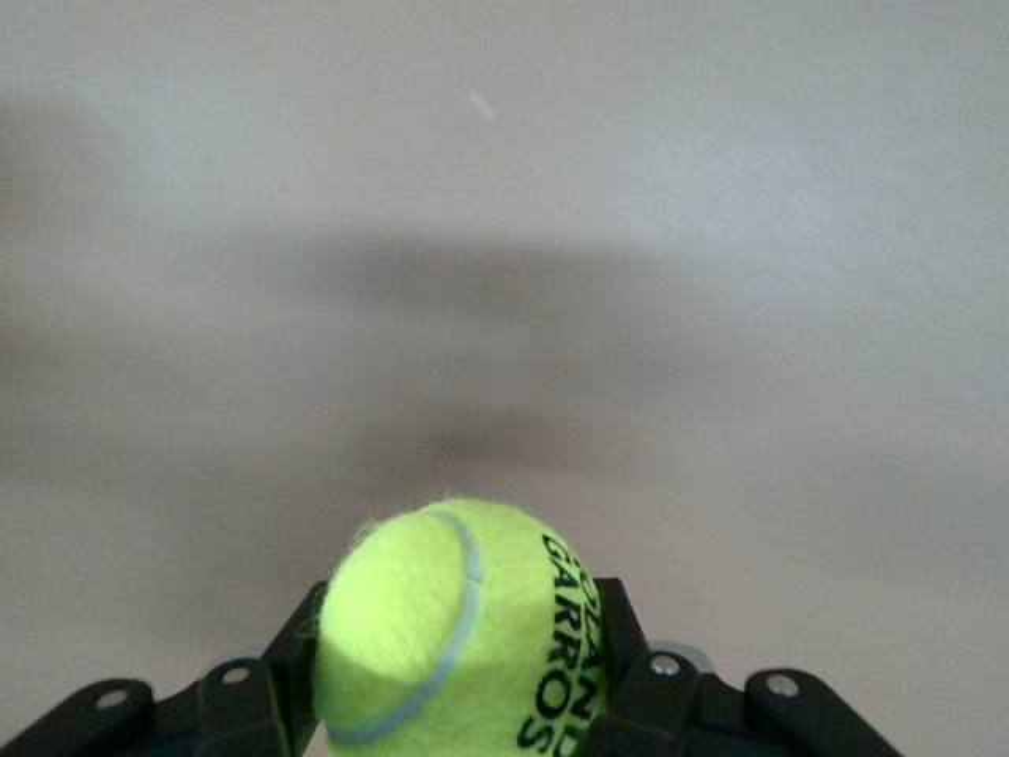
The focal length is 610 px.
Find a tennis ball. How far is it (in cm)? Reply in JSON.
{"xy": [461, 647], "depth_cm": 11.4}
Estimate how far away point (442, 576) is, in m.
0.121
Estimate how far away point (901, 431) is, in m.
0.278
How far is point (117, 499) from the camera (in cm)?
36.9
